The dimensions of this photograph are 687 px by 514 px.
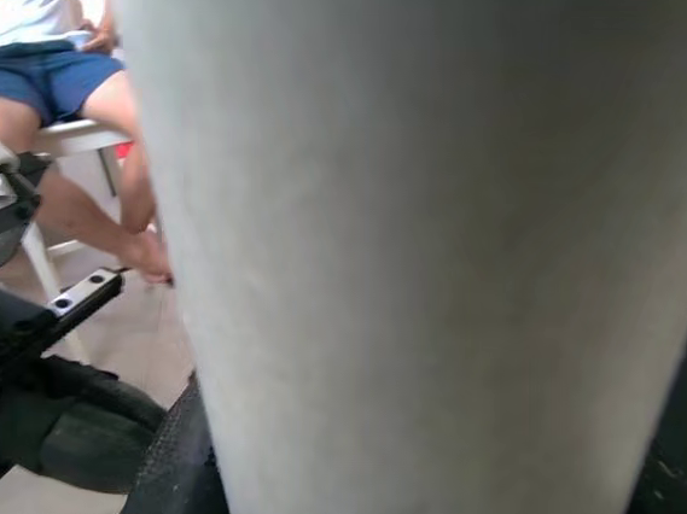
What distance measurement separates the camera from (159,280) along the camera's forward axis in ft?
3.701

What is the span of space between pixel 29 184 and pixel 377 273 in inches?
6.19

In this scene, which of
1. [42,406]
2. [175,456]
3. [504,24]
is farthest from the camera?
[42,406]

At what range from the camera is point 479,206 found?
1.76 inches

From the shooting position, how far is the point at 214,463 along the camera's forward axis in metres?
0.063

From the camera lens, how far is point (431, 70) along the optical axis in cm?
4.1

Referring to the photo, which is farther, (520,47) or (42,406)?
(42,406)

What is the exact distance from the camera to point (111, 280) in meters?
0.212

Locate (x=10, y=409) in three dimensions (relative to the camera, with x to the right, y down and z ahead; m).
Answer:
(-0.132, 0.060, 0.190)

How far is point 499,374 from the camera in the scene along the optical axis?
5.2cm

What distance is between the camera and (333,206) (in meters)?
0.046

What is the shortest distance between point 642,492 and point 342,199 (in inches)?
2.19

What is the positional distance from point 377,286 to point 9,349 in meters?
0.196

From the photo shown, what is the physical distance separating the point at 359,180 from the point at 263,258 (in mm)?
13

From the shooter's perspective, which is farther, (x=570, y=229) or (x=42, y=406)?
(x=42, y=406)

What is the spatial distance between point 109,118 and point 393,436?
107.7cm

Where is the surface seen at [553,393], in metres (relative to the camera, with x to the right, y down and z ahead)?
(0.023, 0.015, 0.053)

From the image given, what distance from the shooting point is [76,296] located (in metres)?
0.204

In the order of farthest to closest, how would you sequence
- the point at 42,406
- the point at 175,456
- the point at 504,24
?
1. the point at 42,406
2. the point at 175,456
3. the point at 504,24

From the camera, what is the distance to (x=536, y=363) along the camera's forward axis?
51 millimetres

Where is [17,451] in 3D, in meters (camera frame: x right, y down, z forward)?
(-0.128, 0.077, 0.189)

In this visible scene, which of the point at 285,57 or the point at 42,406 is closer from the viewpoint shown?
the point at 285,57
